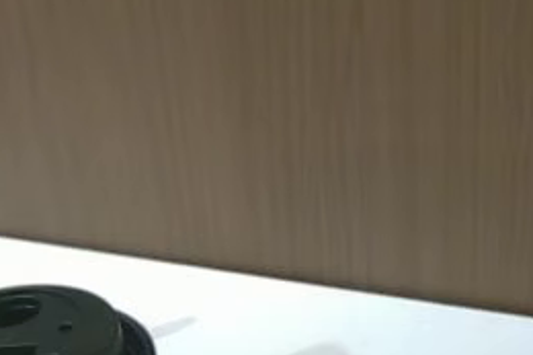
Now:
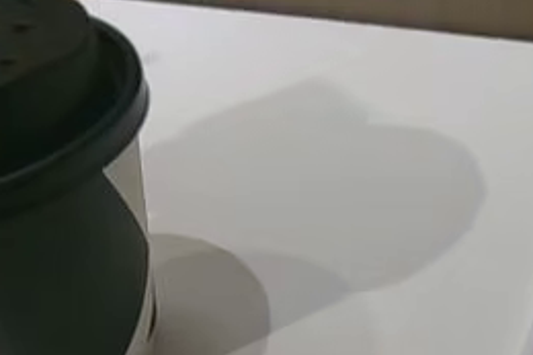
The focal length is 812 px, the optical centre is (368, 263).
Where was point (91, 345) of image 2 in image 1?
out of view
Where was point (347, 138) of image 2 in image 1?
out of view
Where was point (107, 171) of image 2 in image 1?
out of view
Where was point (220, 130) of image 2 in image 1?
out of view
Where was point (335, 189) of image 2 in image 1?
out of view
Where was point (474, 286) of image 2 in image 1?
out of view
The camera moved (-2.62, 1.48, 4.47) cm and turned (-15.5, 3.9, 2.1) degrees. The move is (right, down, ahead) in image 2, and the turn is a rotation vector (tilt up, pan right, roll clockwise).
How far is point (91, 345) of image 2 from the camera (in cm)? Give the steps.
In image 1: out of view, so can't triangulate
Depth ≈ 22.0 cm
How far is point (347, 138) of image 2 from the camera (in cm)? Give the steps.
In image 1: out of view, so can't triangulate
Depth ≈ 34.7 cm
